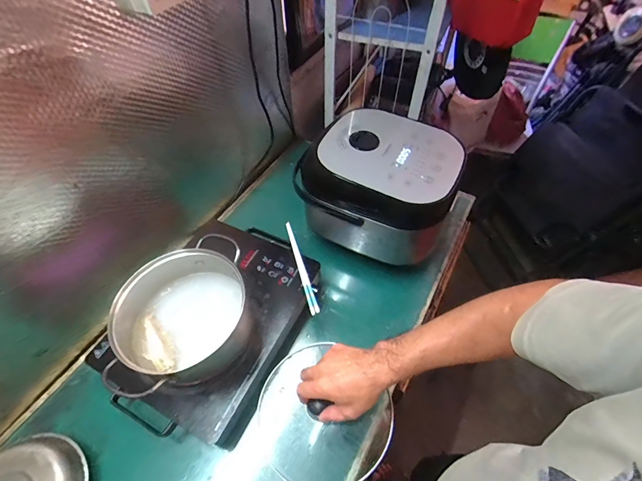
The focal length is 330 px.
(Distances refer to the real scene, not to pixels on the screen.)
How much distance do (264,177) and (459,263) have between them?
135.2cm

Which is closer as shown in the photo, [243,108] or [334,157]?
[334,157]

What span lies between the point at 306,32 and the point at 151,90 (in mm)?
589

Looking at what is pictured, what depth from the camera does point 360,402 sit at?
0.44 m

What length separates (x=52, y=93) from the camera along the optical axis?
1.612 feet

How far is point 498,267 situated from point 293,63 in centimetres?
158.0

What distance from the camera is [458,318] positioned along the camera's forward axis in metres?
0.43

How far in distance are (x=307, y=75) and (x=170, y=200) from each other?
0.57 m

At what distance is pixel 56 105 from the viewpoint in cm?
50.3

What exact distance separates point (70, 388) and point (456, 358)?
0.74 m

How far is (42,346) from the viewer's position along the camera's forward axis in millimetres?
748

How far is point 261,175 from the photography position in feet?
3.47

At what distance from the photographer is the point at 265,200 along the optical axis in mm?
1087

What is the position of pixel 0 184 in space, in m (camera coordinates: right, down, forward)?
(-0.455, -0.080, 0.474)

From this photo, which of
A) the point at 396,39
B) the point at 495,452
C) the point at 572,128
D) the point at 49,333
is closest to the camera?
the point at 495,452

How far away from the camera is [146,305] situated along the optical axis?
63.5 centimetres

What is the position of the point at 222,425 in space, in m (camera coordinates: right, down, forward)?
(-0.164, 0.307, 0.554)

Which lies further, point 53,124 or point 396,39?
point 396,39

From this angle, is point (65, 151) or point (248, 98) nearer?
point (65, 151)

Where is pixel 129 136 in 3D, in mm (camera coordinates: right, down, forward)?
(-364, -198, 635)

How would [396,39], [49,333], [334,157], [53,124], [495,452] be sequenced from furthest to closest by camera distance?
[396,39]
[49,333]
[334,157]
[53,124]
[495,452]

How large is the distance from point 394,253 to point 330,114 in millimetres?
609

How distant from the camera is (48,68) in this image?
1.556 feet
